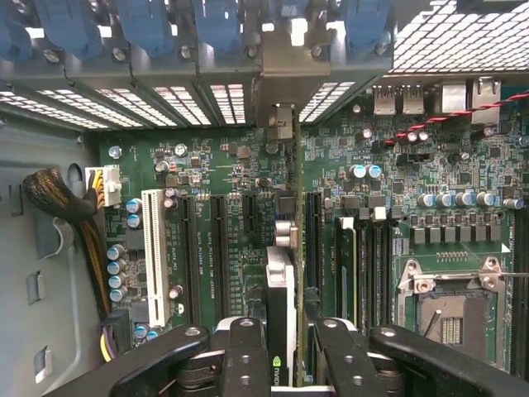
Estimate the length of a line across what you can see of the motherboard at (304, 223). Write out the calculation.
True span ≈ 27.6 cm
Opposite edges: (105, 210), (514, 238)
Apparent span = √((514 - 105)² + (238 - 210)²) = 410 px
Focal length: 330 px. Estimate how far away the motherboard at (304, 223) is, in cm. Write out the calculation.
Depth = focal length · true span / apparent span = 330 · 27.6 / 410 = 22.2 cm
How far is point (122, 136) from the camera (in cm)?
20.7
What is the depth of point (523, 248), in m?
0.22
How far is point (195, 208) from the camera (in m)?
0.21
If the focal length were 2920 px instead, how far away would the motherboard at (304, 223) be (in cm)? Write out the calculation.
Depth = focal length · true span / apparent span = 2920 · 27.6 / 410 = 196.6 cm
